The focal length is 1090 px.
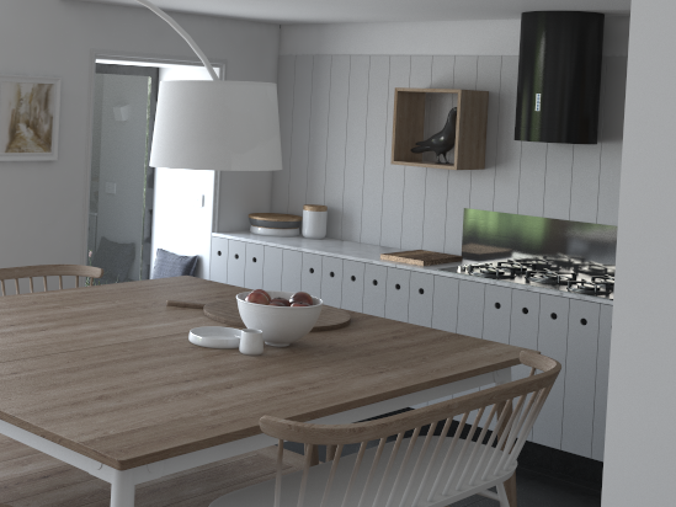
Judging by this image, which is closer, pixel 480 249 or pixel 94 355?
pixel 94 355

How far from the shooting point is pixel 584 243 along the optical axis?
616 centimetres

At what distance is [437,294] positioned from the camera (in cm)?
608

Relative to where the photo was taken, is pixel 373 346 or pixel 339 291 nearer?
pixel 373 346

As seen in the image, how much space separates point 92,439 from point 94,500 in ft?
5.73

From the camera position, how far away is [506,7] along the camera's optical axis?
18.5ft

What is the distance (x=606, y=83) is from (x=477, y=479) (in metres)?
3.01

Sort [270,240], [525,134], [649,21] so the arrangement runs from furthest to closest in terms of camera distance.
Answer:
[270,240]
[525,134]
[649,21]

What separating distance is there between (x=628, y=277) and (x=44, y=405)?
1650mm

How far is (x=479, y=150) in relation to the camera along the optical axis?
6.43 metres

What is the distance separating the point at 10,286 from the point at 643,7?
4.52m

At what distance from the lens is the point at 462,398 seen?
3248 millimetres

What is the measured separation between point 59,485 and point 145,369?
1.29 metres

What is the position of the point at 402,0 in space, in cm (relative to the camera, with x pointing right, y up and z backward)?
(32, 125, -540)

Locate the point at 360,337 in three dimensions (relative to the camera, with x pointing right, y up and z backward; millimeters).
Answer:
(78, -313, -4226)

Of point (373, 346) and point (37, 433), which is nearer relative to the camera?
point (37, 433)

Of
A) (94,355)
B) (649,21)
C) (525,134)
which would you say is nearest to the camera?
(649,21)

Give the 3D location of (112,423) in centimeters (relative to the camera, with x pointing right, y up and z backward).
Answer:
(-60, -45, -290)

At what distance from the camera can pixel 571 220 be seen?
620 centimetres

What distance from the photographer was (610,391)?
2164 millimetres

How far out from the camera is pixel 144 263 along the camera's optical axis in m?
7.45

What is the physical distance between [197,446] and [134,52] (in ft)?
13.1

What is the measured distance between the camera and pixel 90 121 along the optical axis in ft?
20.2
